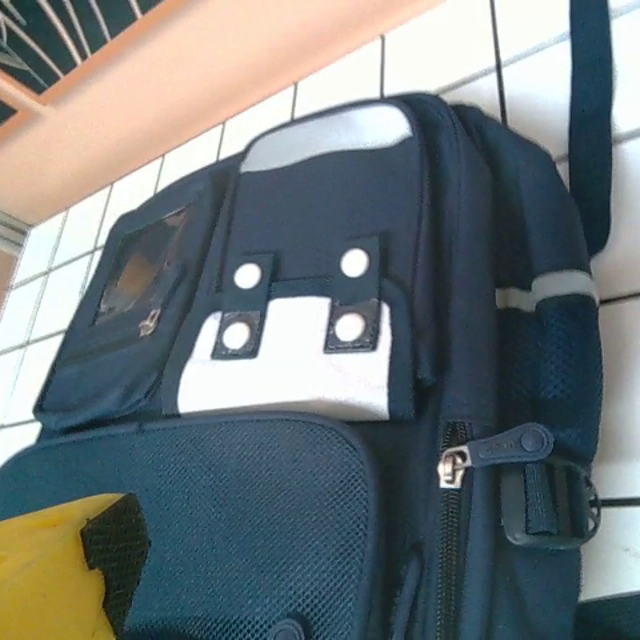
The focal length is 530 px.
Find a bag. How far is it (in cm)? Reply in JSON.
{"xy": [354, 434], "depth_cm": 20.5}
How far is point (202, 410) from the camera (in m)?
0.243
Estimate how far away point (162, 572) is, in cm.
21.3
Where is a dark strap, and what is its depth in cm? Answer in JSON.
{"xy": [591, 140], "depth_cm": 31.1}
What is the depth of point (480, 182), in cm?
26.2
